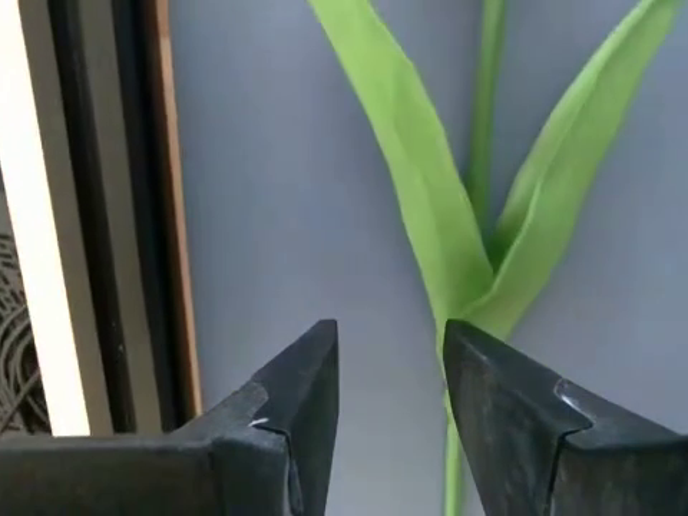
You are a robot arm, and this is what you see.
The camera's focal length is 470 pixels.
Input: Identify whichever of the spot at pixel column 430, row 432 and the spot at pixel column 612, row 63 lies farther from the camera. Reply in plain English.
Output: the spot at pixel column 430, row 432
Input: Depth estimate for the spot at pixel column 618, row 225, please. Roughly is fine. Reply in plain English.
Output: The camera is 11 centimeters from the spot at pixel column 618, row 225.
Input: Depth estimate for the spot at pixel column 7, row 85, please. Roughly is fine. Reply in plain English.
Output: I'd say 10 centimeters.
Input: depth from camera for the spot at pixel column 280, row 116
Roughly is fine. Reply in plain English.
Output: The camera is 11 centimeters from the spot at pixel column 280, row 116.
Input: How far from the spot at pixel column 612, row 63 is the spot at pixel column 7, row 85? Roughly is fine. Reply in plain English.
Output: approx 13 centimeters
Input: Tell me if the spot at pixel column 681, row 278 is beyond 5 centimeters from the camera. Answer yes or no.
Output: Yes.
